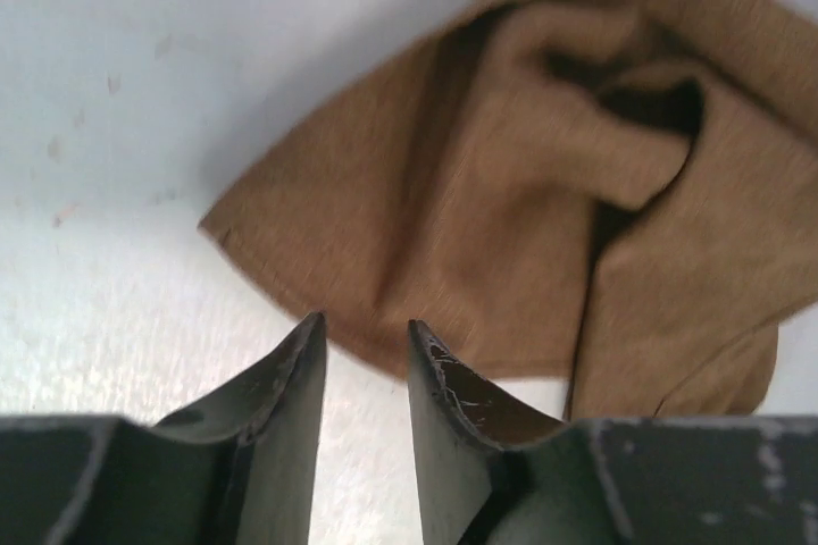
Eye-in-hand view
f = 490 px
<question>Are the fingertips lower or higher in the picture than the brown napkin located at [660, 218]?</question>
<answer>lower</answer>
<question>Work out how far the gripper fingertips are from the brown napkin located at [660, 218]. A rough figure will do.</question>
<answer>approx. 17 cm</answer>
